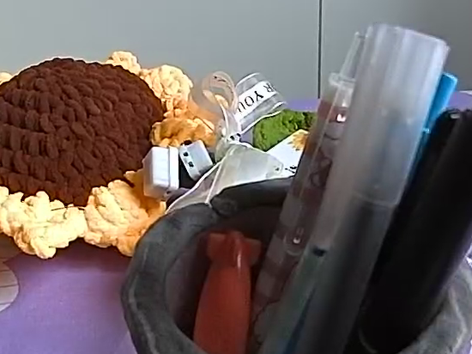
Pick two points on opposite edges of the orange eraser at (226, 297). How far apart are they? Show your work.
Actual size: about 1.1 cm
Edge pixels: (199, 293), (252, 301)
Size in pixels = sqrt((252 - 199)^2 + (301 - 293)^2) = 54 px
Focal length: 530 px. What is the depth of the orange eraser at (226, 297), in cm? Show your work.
Depth = focal length * actual size / size in pixels = 530 * 1.1 / 54 = 10.8 cm
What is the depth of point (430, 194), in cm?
7.6
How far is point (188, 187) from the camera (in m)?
0.261
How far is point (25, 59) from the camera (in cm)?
54.1
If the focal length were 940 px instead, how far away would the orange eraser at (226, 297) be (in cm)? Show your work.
Depth = focal length * actual size / size in pixels = 940 * 1.1 / 54 = 19.1 cm
